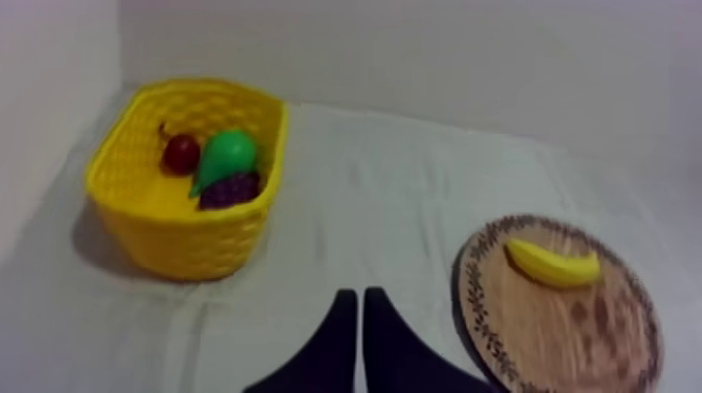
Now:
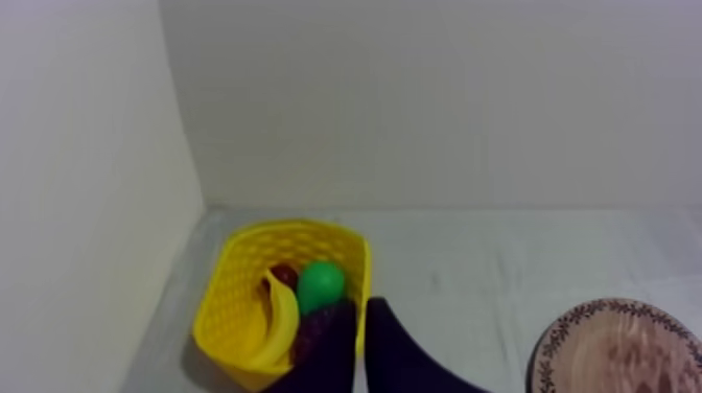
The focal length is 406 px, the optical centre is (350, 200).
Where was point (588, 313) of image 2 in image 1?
[518, 225]
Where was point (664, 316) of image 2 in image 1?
[597, 241]
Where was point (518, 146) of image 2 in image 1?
[453, 56]
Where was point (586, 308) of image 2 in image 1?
[516, 220]
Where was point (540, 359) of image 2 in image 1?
[467, 260]
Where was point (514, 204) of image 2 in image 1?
[442, 117]
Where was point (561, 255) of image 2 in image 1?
[489, 169]
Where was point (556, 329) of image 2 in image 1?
[484, 234]
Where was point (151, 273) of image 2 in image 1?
[54, 141]
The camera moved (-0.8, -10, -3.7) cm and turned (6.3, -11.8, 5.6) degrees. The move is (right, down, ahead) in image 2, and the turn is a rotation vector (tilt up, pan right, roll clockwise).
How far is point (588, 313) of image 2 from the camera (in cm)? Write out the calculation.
Match in image 1: (518, 225)
Lens distortion: too large to triangulate
Depth ≈ 48.4 cm
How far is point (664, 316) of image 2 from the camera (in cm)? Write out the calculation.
Match in image 1: (597, 241)
Lens distortion: too large to triangulate
Depth ≈ 46.0 cm
